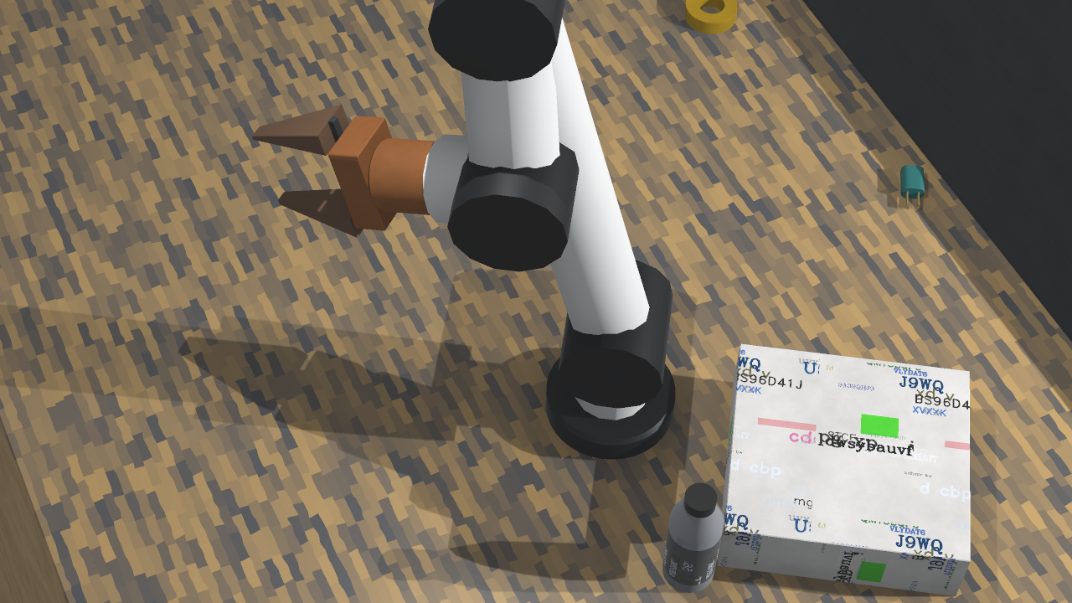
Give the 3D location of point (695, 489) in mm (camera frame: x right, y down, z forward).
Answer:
(147, 174, 1730)

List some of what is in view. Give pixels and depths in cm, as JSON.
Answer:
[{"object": "bottle", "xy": [693, 539], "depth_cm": 174.3}]

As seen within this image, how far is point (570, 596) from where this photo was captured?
1.818 m

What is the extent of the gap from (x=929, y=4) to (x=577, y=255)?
1110 mm

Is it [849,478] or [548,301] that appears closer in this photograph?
[849,478]

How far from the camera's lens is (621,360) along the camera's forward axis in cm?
178.4

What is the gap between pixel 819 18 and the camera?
2919 millimetres

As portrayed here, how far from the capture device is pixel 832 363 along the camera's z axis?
1902 millimetres

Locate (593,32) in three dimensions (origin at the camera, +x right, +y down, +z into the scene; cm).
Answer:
(7.0, -32.7, 227.3)

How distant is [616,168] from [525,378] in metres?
0.310

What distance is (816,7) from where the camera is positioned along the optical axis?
291.4 cm

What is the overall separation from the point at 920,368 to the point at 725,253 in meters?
0.278

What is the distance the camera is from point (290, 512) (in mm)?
1867

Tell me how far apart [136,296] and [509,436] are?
0.441m

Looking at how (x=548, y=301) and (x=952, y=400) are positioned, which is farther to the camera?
(x=548, y=301)

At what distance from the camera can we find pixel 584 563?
1.840 meters

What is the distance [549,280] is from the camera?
2047mm

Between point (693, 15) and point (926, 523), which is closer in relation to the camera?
point (926, 523)
